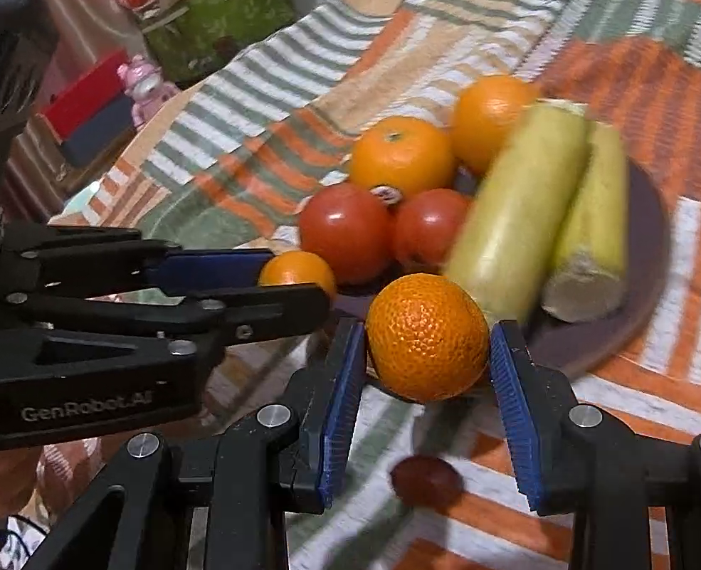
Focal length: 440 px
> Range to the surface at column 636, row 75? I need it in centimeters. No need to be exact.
The surface at column 636, row 75 sits about 25 cm away.
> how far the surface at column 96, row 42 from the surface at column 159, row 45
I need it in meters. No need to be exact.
I'd say 0.28 m.
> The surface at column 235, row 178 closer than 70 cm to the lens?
yep
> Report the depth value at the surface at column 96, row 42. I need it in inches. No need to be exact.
That's 52 in.
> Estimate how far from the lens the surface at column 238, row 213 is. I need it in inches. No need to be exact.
About 12 in.
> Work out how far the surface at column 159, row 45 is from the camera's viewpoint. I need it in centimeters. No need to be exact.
The depth is 137 cm.
